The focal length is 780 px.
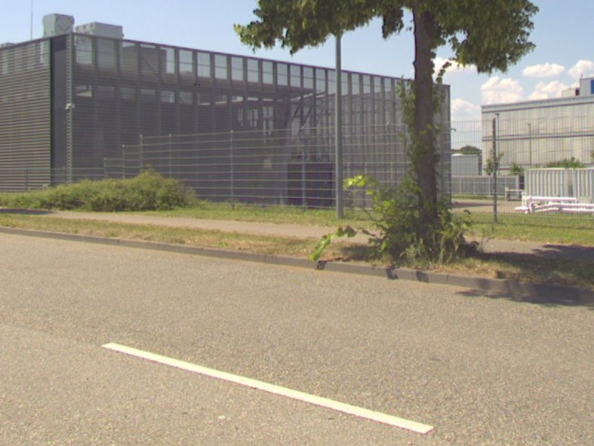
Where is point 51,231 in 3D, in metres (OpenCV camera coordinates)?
(-4.37, 0.14, 14.04)

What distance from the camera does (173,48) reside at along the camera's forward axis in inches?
1569

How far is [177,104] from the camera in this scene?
4029cm

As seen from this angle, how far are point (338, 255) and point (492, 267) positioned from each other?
218 cm

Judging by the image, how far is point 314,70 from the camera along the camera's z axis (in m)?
48.2

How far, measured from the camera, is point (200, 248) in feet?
36.9

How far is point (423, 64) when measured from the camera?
952 cm

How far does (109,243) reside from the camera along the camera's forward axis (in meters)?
12.6

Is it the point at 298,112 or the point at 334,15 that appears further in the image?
the point at 298,112

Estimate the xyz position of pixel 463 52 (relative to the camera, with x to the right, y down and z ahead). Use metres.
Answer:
(2.48, -2.48, 11.46)

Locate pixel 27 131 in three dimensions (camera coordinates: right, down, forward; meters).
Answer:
(-13.17, -4.40, 37.99)

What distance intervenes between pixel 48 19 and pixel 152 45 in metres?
10.5

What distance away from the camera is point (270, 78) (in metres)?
45.6

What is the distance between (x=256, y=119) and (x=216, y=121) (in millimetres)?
3044

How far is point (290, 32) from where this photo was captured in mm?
10129

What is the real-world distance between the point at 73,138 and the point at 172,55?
7300 mm

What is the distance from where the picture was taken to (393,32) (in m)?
10.9

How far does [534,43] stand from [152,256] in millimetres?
6237

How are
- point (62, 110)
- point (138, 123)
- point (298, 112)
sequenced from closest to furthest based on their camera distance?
point (62, 110) < point (138, 123) < point (298, 112)

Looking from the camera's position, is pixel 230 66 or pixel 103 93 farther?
pixel 230 66

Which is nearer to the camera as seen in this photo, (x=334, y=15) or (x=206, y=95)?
(x=334, y=15)

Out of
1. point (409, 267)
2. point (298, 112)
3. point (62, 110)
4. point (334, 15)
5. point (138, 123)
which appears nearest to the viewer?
point (409, 267)

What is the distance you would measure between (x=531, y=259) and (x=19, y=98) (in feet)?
112
